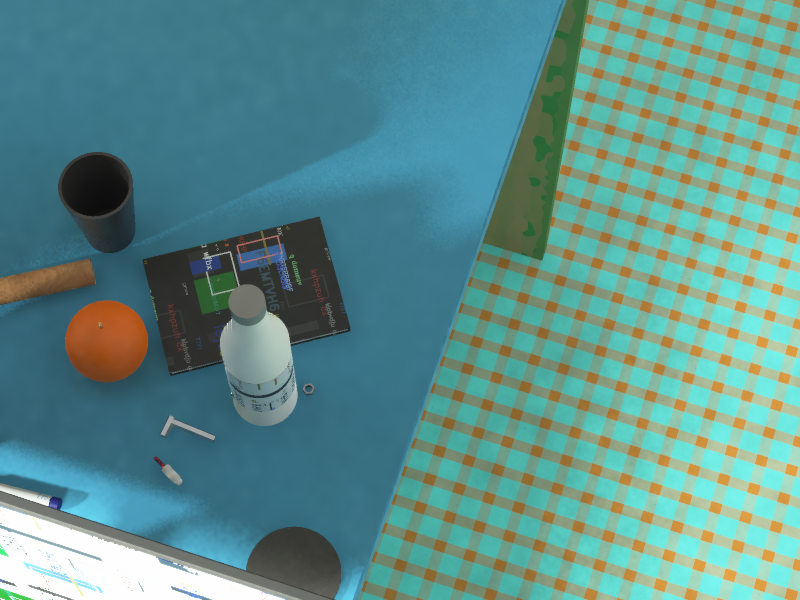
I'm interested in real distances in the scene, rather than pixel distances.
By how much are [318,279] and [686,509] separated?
0.985 meters

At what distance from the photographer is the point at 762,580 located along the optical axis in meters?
2.607

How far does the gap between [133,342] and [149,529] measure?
6.66 inches

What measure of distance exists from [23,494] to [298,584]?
262 mm

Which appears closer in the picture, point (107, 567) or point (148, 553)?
point (148, 553)

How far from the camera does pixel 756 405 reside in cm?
270.1

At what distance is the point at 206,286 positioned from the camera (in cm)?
182.9

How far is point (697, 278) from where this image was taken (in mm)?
2773

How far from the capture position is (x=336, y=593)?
172.5 cm

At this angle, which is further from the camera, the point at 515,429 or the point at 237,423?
the point at 515,429

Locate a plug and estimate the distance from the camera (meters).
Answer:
(169, 472), 1.761 meters

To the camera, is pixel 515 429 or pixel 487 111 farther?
pixel 515 429

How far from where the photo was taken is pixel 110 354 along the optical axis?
174.7cm

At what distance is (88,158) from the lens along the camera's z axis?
178.3 cm

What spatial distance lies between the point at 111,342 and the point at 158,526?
0.171 metres

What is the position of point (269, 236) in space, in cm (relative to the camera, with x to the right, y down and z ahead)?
(-12.4, -6.0, 184.9)

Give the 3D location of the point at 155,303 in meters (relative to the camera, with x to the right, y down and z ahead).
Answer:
(-0.230, 0.003, 1.823)

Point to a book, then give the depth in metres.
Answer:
(231, 263), 1.838 metres

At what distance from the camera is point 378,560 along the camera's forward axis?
8.587ft
